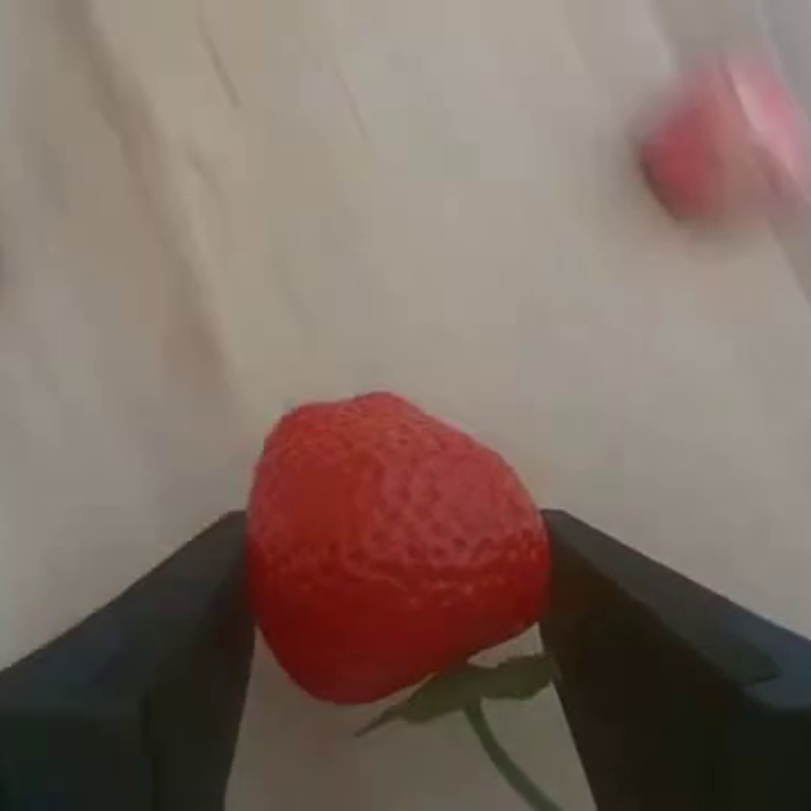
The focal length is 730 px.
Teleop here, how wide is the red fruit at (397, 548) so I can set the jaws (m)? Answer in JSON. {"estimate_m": 0.04}
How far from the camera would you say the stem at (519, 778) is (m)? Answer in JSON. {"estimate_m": 0.12}
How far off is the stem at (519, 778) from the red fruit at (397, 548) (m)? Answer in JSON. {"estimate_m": 0.06}
